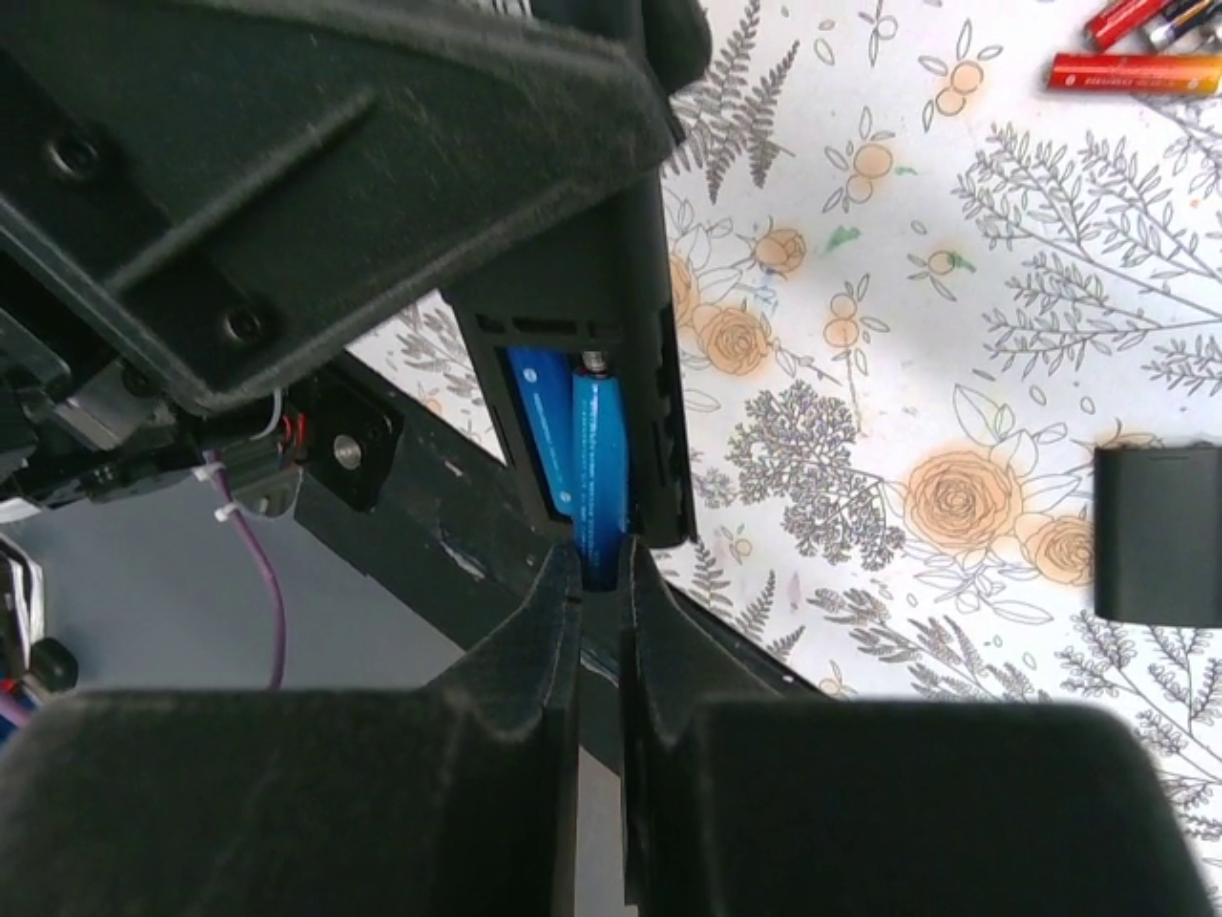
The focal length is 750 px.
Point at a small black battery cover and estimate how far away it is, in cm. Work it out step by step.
Position in the image: (1156, 533)
Edge pixels: (1158, 447), (1158, 625)
Apparent span = 625 - 447 = 178 px
True span ≈ 6.1 cm
Distance from the camera = focal length * true span / apparent span = 750 * 6.1 / 178 = 25.7 cm
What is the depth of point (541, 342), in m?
0.124
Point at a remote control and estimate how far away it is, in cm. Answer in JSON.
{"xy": [640, 325], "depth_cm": 11.6}
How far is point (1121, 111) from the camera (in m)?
0.226
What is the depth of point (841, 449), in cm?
29.7
